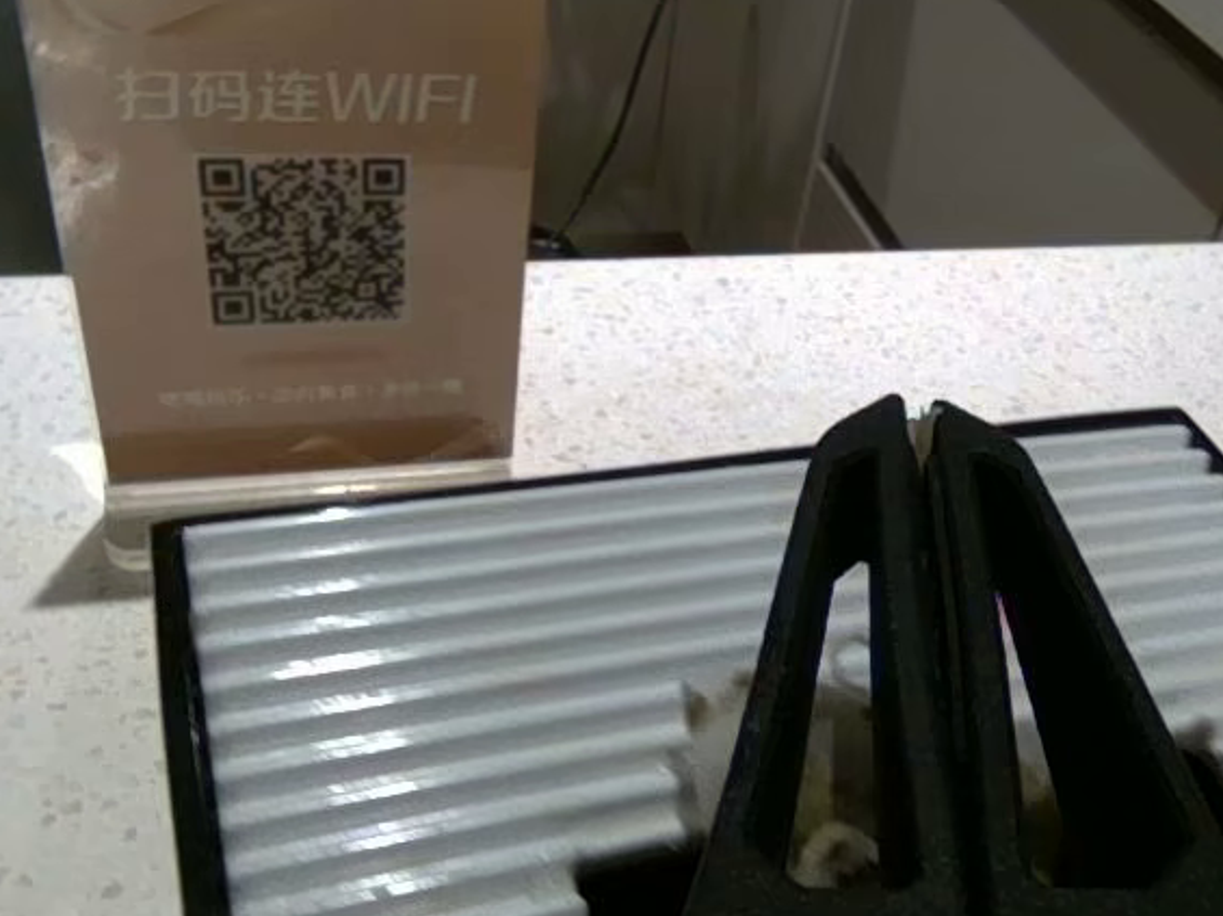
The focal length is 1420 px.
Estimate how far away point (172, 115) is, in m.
0.290
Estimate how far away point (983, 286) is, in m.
0.510
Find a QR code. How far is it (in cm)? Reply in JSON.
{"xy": [299, 211], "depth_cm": 31.3}
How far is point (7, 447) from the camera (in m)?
0.359
